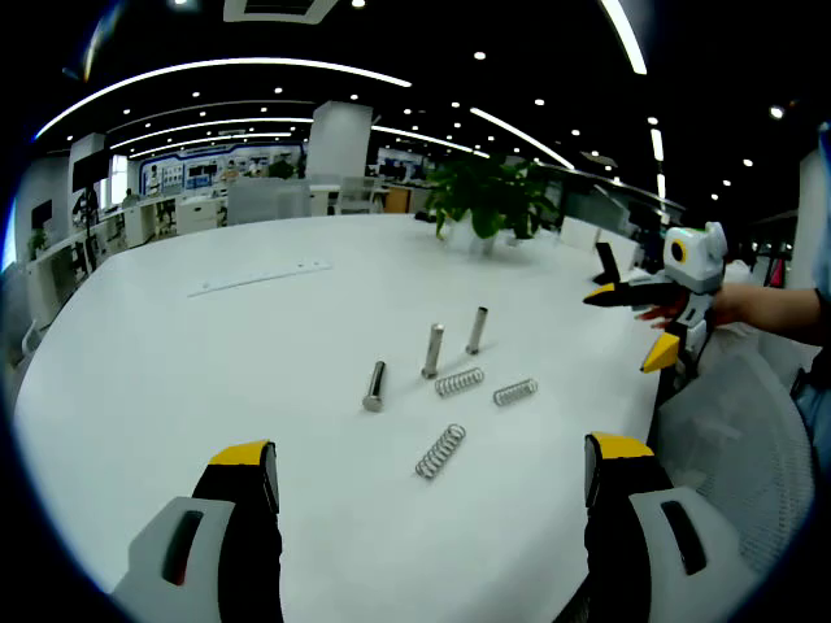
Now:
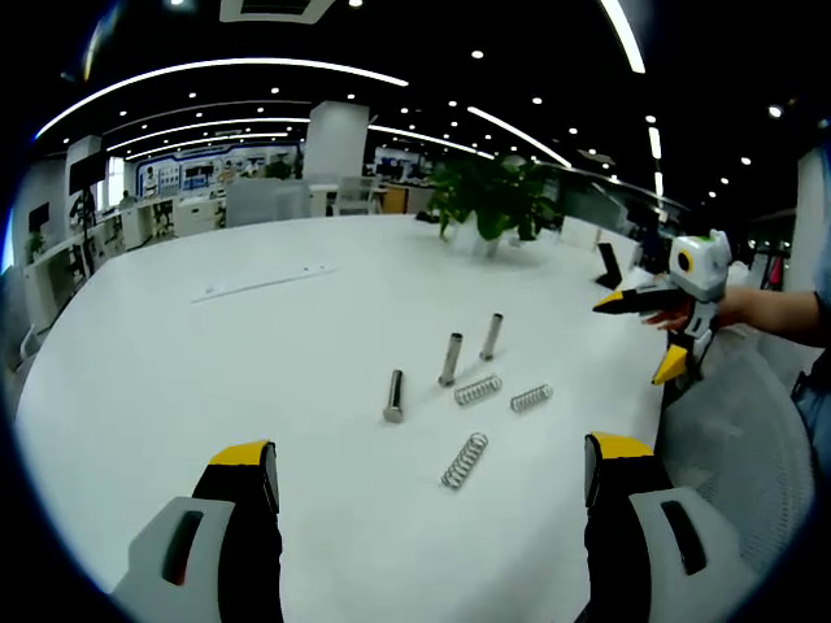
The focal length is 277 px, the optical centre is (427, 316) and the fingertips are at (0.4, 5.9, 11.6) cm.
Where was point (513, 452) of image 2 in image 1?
[493, 444]
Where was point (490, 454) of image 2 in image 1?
[467, 446]
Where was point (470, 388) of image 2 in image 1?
[451, 380]
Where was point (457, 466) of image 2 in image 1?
[432, 456]
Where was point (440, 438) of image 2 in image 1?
[418, 427]
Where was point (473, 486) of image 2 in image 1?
[448, 476]
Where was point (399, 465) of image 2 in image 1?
[375, 453]
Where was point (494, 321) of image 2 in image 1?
[478, 314]
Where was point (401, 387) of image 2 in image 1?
[382, 378]
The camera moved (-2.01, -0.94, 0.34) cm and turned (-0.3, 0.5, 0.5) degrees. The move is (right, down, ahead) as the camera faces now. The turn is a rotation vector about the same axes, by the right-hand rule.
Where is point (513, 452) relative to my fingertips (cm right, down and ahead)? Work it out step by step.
In image 1: (493, 444)
Lens distortion: too large to triangulate
Depth ≈ 21.2 cm
Right of the camera ≈ 7.5 cm
Down from the camera ≈ 11.8 cm
From the fingertips = (right, down, depth) − fingertips = (7.5, 11.8, 21.2) − (0.4, 5.9, 11.6) = (7.1, 5.9, 9.6) cm
Between the fingers? no
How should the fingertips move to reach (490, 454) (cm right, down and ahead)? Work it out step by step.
In image 1: (467, 446)
Lens distortion: too large to triangulate
Depth ≈ 20.9 cm
Right of the camera ≈ 5.3 cm
Down from the camera ≈ 11.7 cm
From the fingertips = (right, down, depth) − fingertips = (5.3, 11.7, 20.9) − (0.4, 5.9, 11.6) = (4.9, 5.8, 9.3) cm
Between the fingers? no
